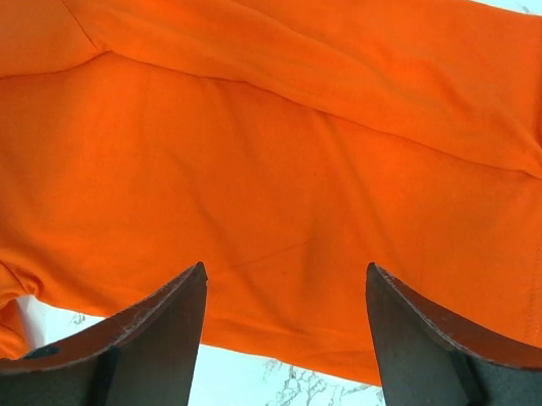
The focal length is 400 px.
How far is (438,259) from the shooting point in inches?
11.33

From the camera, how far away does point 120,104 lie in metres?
0.307

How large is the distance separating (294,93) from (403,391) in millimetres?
237

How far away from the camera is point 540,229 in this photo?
0.949 feet

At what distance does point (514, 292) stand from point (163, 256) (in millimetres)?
260

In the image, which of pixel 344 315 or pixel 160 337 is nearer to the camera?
pixel 160 337

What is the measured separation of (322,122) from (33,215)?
0.727ft

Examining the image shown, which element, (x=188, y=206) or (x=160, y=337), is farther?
(x=188, y=206)

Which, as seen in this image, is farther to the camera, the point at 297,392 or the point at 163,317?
the point at 297,392

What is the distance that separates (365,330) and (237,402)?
0.344 ft

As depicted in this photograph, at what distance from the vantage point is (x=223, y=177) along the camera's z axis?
299mm

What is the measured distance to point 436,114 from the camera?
0.291 metres

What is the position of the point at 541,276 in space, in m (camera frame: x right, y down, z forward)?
(0.202, 0.055, 0.285)

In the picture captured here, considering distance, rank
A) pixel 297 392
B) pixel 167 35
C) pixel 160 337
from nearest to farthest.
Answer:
pixel 160 337
pixel 297 392
pixel 167 35

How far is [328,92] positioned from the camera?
29.5 cm

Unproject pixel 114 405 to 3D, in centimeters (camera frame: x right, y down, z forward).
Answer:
(-2.8, 3.7, 7.2)

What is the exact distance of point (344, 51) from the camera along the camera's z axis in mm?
306

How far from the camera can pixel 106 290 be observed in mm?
287

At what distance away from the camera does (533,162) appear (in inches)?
11.07

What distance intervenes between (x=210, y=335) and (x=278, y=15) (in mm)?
244

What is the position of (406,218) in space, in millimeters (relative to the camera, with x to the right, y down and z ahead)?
(100, 11, 292)

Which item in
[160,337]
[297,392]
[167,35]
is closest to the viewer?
[160,337]

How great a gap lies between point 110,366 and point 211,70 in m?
0.265
